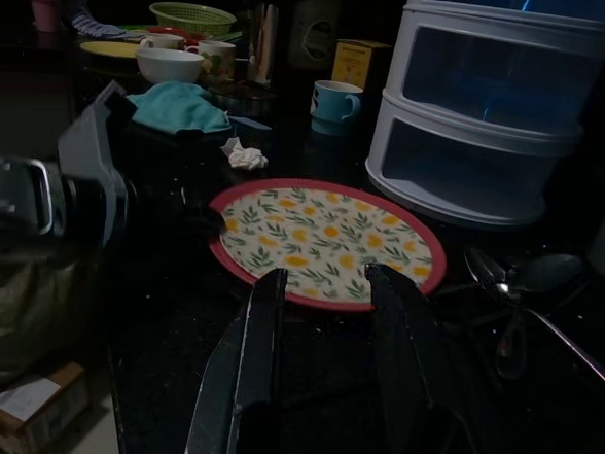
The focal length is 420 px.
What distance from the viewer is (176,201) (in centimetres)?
32.5

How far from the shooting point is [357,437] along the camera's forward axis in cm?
22.2

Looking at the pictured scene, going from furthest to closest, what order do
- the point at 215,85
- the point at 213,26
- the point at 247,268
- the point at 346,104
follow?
the point at 213,26 > the point at 215,85 > the point at 346,104 > the point at 247,268

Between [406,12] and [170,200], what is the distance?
33.0 cm

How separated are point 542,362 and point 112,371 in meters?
0.28

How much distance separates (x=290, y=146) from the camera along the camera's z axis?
0.62m

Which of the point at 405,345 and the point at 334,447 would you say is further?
the point at 334,447

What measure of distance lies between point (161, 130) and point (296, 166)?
0.21m

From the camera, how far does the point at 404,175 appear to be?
1.738ft

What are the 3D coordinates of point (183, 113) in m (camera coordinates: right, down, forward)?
(-0.181, -0.173, 0.620)

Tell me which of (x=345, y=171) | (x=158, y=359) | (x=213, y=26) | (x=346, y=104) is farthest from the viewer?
(x=213, y=26)

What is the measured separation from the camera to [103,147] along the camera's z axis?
0.27 metres

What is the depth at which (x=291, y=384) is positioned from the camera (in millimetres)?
244

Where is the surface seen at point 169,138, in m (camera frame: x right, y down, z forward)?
(-0.188, -0.126, 0.578)

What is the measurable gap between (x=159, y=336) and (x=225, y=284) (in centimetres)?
6.7

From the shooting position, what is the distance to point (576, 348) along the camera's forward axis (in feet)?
1.00

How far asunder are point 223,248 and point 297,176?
0.21 metres

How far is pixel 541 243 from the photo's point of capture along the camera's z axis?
46.1 centimetres

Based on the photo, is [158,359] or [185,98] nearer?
[158,359]

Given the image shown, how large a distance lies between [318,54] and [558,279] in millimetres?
562

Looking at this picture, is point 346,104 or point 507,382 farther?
point 346,104

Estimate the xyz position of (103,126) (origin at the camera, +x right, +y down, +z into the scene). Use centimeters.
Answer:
(-13.8, -7.0, 28.2)

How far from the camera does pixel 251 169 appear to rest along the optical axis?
51.2 cm
